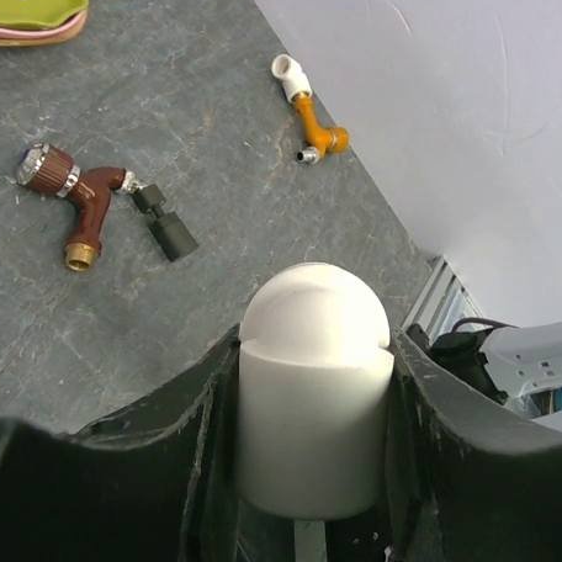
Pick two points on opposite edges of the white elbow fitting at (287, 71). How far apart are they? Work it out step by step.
Real size ≈ 6.2 cm
Edge pixels: (278, 56), (300, 93)
Size in the image = sqrt((300 - 278)^2 + (93 - 56)^2) = 43 px
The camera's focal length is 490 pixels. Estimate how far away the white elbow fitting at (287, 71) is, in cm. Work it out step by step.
Distance from the camera = focal length * real size / size in the image = 490 * 6.2 / 43 = 70.7 cm
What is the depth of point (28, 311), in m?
0.349
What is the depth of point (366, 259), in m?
0.699
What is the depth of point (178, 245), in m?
0.443
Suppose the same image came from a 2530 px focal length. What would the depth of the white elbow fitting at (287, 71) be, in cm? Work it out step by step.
Distance from the camera = focal length * real size / size in the image = 2530 * 6.2 / 43 = 364.8 cm
